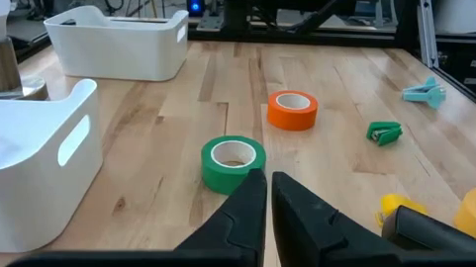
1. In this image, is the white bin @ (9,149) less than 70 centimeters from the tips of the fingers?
yep
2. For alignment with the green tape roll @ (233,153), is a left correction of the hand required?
yep
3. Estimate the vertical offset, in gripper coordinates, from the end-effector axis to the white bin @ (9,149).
down 7.4 centimeters
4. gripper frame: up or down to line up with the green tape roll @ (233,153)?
down
